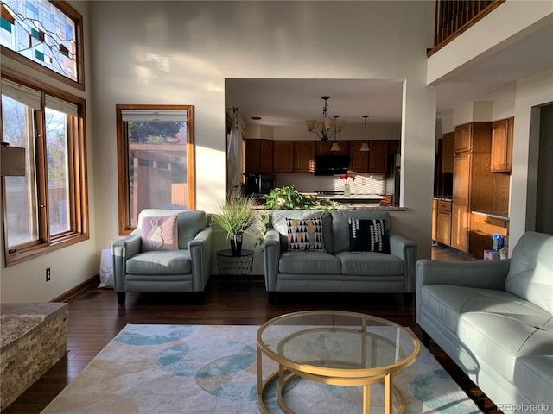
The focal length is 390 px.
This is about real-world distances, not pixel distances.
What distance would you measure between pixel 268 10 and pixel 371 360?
12.6ft

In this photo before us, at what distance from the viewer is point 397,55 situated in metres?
4.46

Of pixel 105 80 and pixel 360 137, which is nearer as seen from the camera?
pixel 105 80

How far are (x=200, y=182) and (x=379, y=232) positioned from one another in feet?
6.82

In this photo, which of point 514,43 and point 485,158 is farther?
point 485,158

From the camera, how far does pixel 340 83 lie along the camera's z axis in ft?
15.7

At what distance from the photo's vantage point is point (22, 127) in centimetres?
340

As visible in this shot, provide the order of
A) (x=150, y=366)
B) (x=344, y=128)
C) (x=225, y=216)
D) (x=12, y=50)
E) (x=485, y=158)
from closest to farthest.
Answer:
(x=150, y=366) → (x=12, y=50) → (x=225, y=216) → (x=485, y=158) → (x=344, y=128)

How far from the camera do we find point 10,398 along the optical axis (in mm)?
2158

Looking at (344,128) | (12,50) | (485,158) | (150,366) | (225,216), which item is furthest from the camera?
(344,128)

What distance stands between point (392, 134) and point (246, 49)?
18.0 ft

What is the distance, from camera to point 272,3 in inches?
173

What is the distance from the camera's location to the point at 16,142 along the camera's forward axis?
11.0 ft

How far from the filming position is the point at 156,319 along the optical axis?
11.2ft

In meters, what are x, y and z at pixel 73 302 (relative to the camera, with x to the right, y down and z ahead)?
(-1.99, 0.94, 3.87)

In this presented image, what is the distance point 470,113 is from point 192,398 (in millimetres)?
5767

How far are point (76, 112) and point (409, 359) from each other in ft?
13.2

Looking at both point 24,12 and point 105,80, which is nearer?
point 24,12

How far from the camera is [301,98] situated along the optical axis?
586cm

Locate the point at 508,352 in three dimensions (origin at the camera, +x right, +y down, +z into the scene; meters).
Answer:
(1.07, 0.67, 1.82)

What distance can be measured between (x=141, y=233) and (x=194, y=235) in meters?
0.55

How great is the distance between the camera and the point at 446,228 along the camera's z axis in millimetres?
6816

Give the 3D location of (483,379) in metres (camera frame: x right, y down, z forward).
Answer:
(1.07, 0.89, 2.03)
